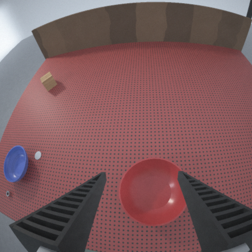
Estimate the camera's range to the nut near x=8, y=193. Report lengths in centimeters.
28.2cm
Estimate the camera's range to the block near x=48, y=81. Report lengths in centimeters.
45.6cm
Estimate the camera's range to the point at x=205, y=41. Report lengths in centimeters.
50.4cm
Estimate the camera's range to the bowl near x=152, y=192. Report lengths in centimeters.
25.4cm
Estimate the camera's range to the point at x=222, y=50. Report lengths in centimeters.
48.3cm
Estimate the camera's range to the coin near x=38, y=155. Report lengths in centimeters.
33.9cm
